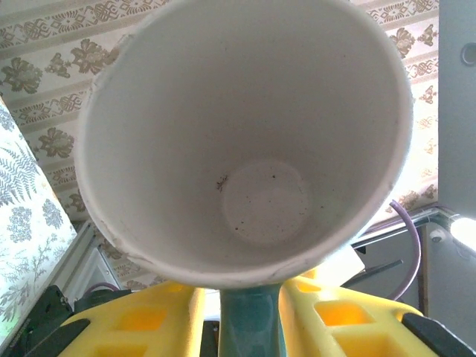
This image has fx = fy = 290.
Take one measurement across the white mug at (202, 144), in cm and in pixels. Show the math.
True size ≈ 8.0 cm
Opposite edges: (76, 144), (408, 144)
Apparent size = 408 − 76 = 332 px
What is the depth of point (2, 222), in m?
0.43
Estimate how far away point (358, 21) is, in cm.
6.9
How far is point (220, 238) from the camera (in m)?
0.12
